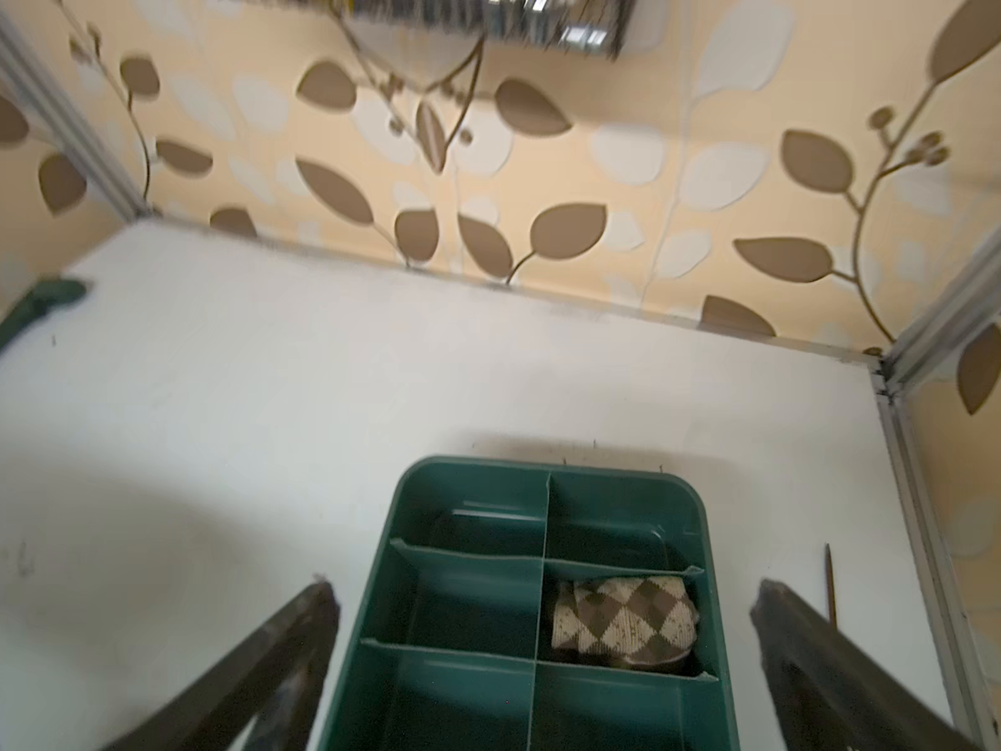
The overall length of the rolled tan-and-brown argyle sock works out to 10 centimetres.
Looking through the camera, the rolled tan-and-brown argyle sock is about 28 centimetres away.
